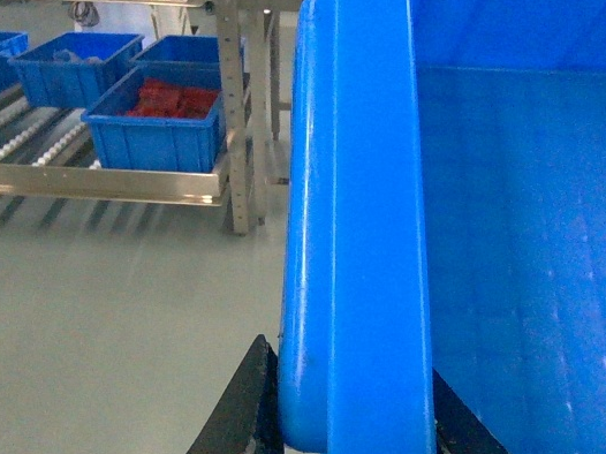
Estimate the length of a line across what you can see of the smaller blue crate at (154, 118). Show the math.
Actual span: about 38.0 cm
Endpoints: (83, 115), (224, 121)
Span in pixels = sqrt((224 - 83)^2 + (121 - 115)^2) = 141 px
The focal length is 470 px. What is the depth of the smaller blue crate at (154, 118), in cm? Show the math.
Depth = focal length * actual span / span in pixels = 470 * 38.0 / 141 = 126.7 cm
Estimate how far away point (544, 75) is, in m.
0.28
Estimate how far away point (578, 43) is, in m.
0.27
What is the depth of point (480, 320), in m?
0.23
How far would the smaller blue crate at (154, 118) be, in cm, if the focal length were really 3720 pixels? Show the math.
Depth = focal length * actual span / span in pixels = 3720 * 38.0 / 141 = 1002.6 cm
